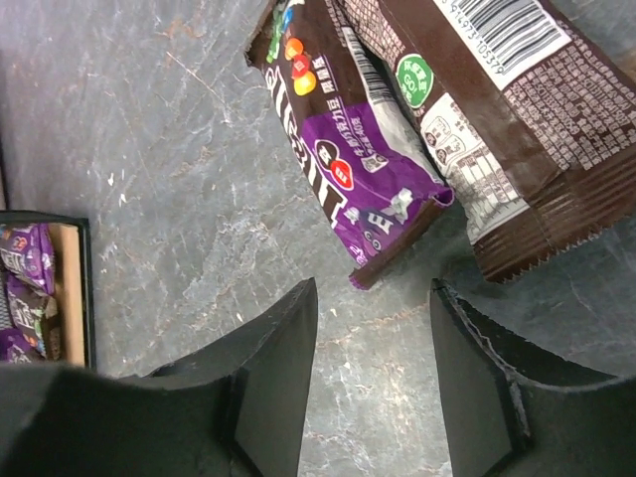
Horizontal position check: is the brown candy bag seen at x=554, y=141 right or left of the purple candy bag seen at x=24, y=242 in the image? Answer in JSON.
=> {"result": "right"}
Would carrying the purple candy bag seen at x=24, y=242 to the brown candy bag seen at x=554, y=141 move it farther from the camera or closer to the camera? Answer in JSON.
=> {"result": "closer"}
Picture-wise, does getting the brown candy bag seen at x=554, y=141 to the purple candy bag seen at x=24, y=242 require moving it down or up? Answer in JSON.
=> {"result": "down"}
